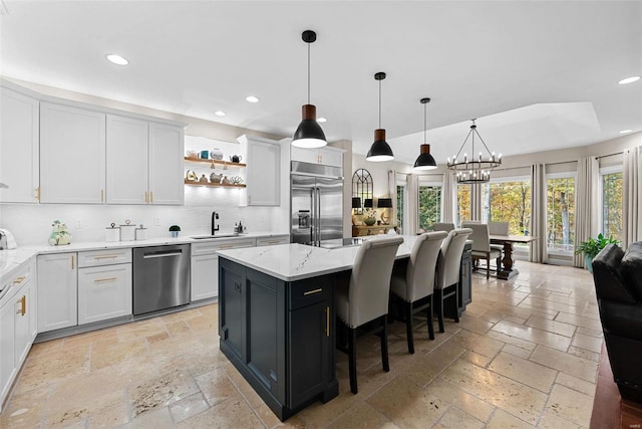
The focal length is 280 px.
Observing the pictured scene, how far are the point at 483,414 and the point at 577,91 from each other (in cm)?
366

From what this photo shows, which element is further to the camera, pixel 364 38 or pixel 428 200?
pixel 428 200

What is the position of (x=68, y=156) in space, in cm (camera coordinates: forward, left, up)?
(306, 279, 64)

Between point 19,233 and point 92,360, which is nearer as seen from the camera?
point 92,360

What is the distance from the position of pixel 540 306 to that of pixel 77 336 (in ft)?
18.0

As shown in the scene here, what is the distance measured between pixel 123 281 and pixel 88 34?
7.89 ft

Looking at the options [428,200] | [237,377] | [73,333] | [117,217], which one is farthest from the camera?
[428,200]

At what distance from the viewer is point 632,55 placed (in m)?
2.49

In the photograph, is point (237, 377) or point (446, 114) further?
point (446, 114)

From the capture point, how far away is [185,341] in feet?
9.09

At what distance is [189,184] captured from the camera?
13.3 feet

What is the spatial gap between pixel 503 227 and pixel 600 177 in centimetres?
234

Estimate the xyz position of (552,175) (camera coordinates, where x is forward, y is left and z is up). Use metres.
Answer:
(6.61, -5.52, 0.93)

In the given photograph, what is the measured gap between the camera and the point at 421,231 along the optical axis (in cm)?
693

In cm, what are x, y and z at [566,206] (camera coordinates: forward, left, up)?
(654, -579, 19)

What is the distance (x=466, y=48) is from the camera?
7.87ft

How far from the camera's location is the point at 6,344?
1862mm

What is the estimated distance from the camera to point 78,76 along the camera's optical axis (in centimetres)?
296

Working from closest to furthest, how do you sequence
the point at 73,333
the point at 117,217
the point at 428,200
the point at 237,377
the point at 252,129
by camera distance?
1. the point at 237,377
2. the point at 73,333
3. the point at 117,217
4. the point at 252,129
5. the point at 428,200

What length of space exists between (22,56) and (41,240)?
189 centimetres

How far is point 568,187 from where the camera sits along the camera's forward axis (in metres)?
6.48

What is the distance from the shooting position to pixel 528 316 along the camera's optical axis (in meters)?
3.34

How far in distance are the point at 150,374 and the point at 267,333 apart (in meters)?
1.16
